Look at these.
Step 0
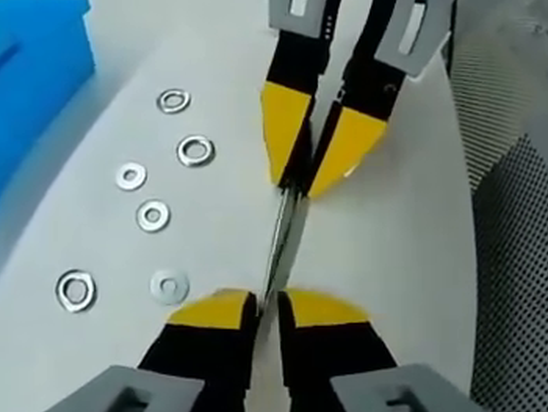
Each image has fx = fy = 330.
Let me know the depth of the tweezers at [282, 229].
About 5.8 inches.
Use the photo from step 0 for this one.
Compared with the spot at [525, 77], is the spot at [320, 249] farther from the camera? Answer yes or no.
No.
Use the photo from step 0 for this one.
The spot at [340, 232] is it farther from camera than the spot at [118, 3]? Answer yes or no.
No.
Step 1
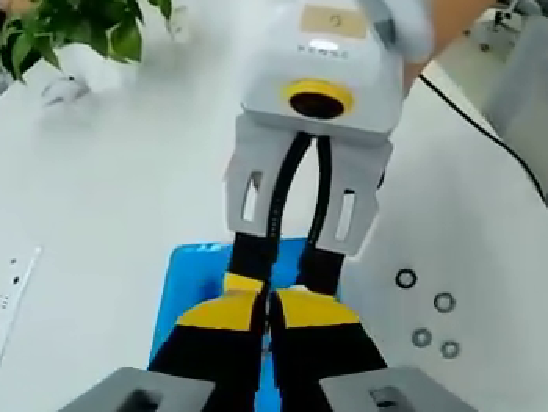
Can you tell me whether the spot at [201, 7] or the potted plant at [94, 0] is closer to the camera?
The potted plant at [94, 0].
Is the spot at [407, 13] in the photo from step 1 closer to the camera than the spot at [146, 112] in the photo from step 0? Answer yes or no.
Yes.
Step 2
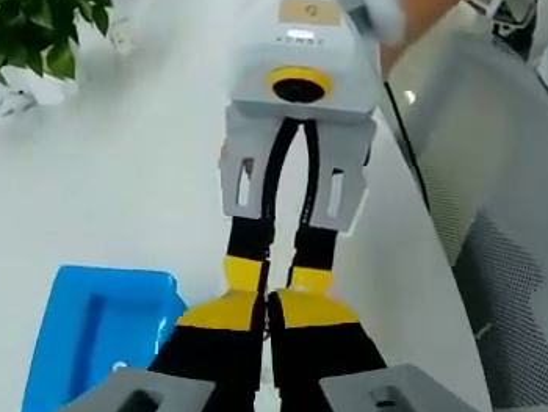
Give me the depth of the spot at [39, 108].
About 22.3 inches.
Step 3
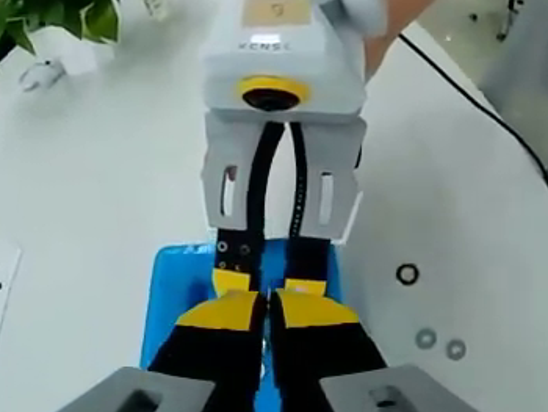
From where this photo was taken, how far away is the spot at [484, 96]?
About 14.0 inches.
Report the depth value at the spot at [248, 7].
About 4.2 inches.
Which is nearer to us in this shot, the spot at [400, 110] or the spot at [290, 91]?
The spot at [290, 91].
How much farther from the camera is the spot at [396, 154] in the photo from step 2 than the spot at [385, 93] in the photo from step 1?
10.3 inches.
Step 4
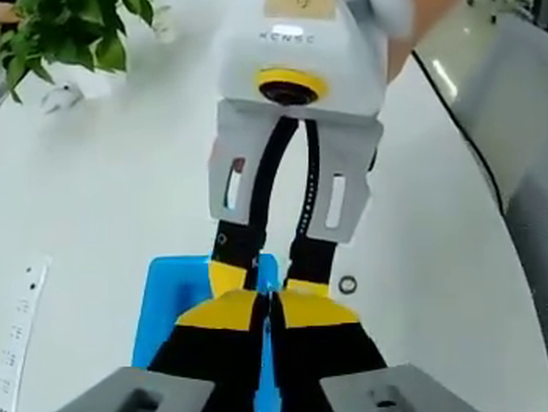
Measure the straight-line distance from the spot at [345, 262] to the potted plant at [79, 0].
About 21.8 inches.
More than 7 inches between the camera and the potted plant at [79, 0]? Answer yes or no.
Yes.
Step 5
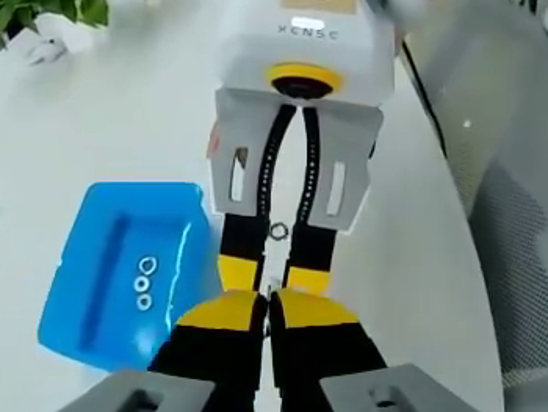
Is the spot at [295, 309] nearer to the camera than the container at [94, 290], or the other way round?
The spot at [295, 309].
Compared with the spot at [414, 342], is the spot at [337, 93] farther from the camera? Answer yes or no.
No.
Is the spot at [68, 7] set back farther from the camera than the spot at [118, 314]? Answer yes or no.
Yes.
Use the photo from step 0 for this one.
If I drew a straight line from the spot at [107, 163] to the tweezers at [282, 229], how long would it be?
About 3.7 inches.
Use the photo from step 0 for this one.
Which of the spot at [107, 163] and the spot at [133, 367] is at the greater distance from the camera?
The spot at [107, 163].
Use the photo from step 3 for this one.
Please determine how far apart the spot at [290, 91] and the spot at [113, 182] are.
About 11.6 inches.
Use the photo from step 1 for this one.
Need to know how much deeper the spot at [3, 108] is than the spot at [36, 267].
About 13.8 inches.
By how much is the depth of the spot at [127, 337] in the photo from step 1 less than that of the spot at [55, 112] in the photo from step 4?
15.1 inches.
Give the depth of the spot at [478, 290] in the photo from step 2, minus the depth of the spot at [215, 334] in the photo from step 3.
7.4 inches.
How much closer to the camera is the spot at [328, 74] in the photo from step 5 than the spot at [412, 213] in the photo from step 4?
9.0 inches.
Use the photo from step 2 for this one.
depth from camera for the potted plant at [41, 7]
About 14.4 inches.
